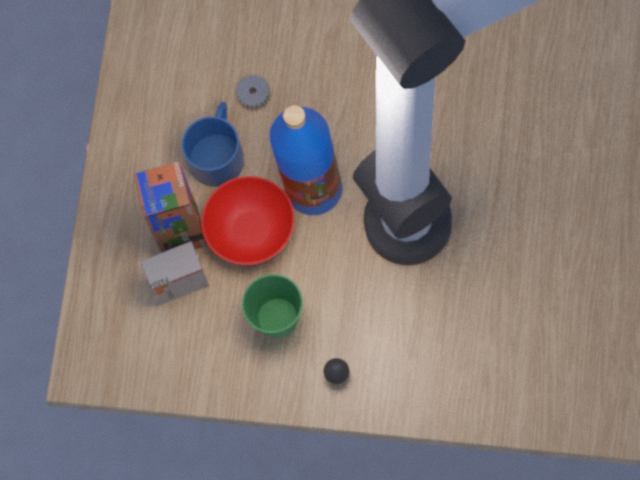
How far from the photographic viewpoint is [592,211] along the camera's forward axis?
12.340 ft

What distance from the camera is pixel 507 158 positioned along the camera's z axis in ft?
12.468

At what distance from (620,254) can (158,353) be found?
2.339 ft

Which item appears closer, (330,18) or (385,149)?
(385,149)

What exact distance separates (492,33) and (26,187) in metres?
1.238

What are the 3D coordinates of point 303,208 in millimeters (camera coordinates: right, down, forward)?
(-25, -48, 3774)

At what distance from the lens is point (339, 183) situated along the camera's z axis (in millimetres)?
3762

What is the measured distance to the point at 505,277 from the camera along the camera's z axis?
3741 mm

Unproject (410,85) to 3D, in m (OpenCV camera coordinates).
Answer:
(0.115, -0.195, 3.138)

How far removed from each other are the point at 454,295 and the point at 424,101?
54.6cm

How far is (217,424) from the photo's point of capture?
457.5 centimetres

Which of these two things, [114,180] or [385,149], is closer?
[385,149]

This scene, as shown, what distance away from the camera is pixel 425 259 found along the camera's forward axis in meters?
3.746

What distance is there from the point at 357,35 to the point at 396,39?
803 millimetres

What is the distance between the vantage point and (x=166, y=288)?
146.33 inches

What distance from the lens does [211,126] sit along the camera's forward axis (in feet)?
12.520

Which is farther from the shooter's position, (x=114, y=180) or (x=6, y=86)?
(x=6, y=86)
